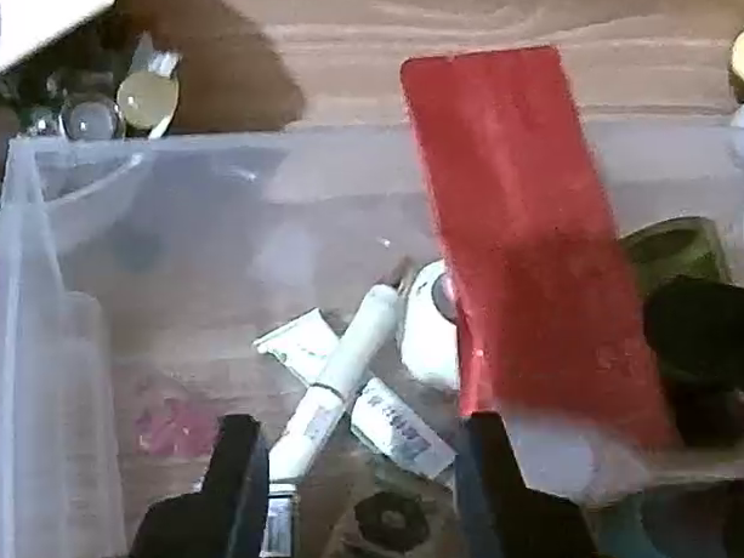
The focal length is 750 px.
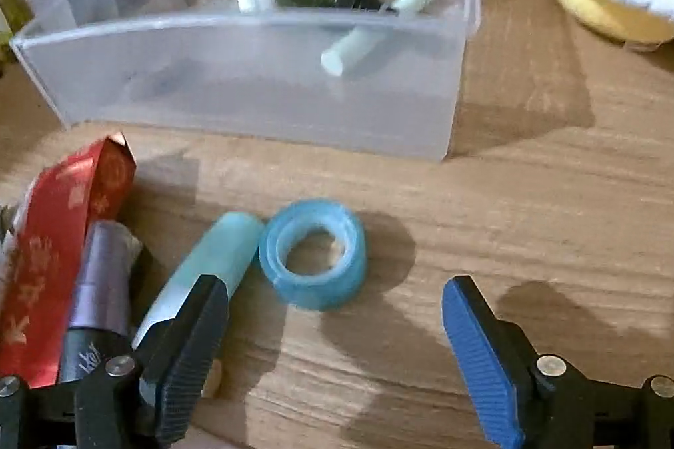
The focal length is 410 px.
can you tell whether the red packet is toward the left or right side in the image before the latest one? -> right
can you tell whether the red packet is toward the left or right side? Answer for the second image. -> left
